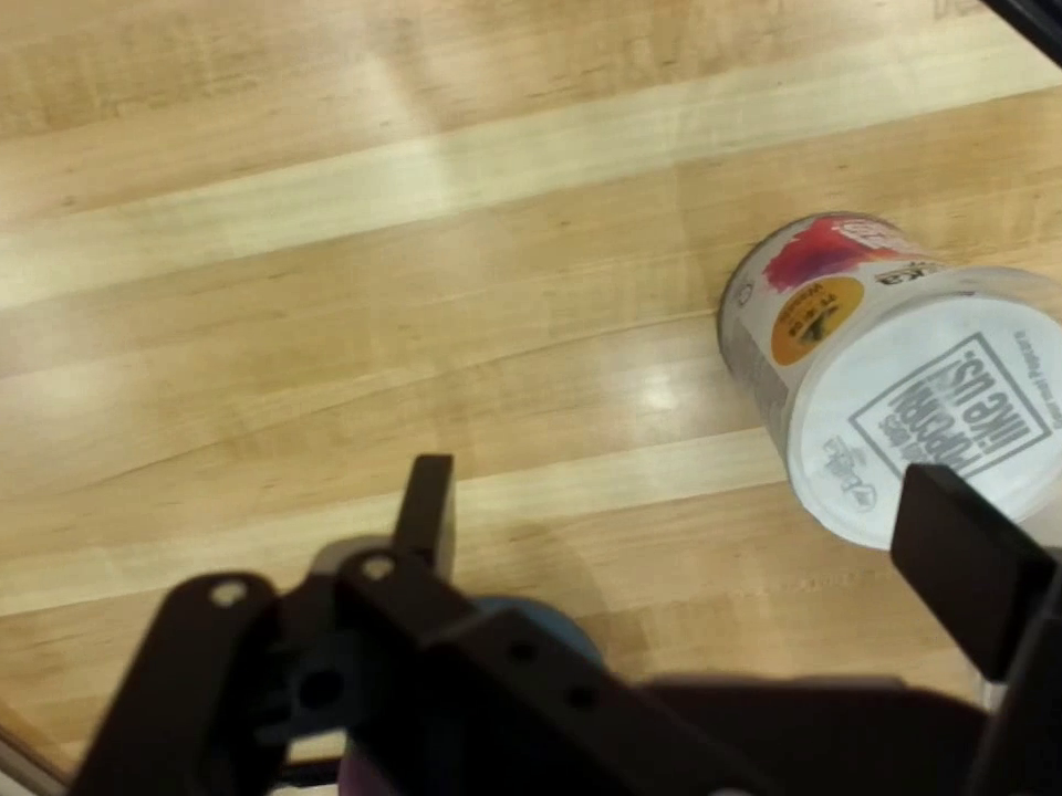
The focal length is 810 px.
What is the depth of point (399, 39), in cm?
25.3
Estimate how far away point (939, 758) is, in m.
0.083
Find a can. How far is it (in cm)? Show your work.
Position in the image: (906, 357)
Edges: (854, 541), (951, 267)
Size in the image = √((951 - 854)² + (541 - 267)²) = 291 px
True size ≈ 7.6 cm
Depth = focal length · true size / size in the image = 810 · 7.6 / 291 = 21.2 cm
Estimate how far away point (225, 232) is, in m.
0.280
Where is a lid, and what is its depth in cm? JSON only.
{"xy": [950, 385], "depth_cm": 20.4}
